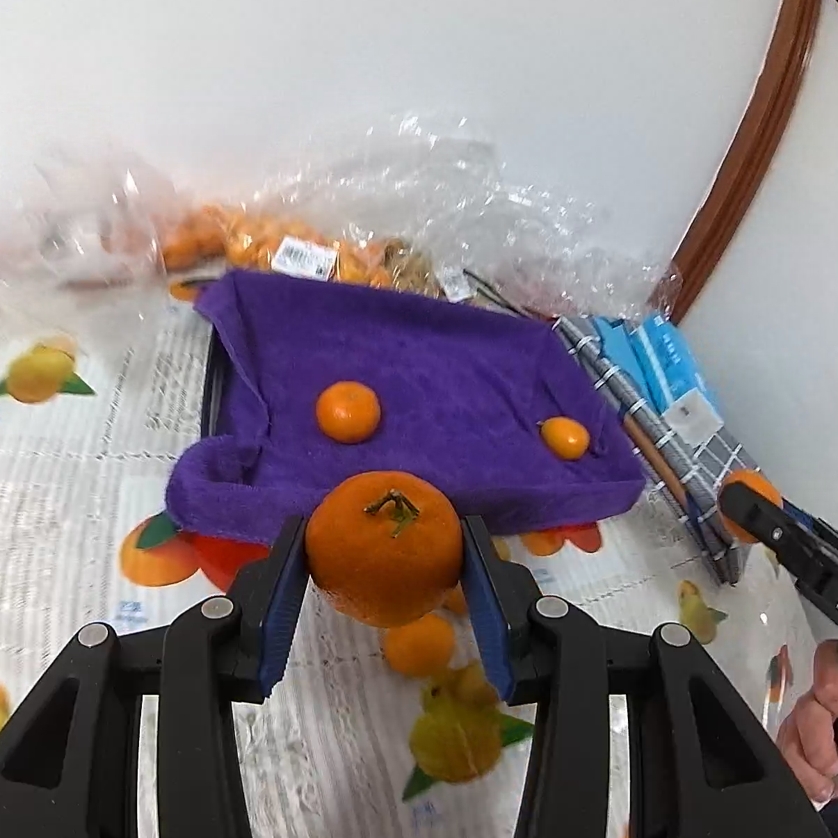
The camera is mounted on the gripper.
Prompt: From the camera's point of view, which is nearer: the stemmed mandarin or the purple towel-lined tray?
1) the purple towel-lined tray
2) the stemmed mandarin
Response: 2

Prompt: What does the stemmed mandarin measure across?
1) 136 mm
2) 59 mm
3) 39 mm
4) 90 mm
Response: 3

Prompt: Measure the straight-line distance from the purple towel-lined tray at (424, 345) to the stemmed mandarin at (383, 561).
1) 302 mm
2) 196 mm
Response: 1

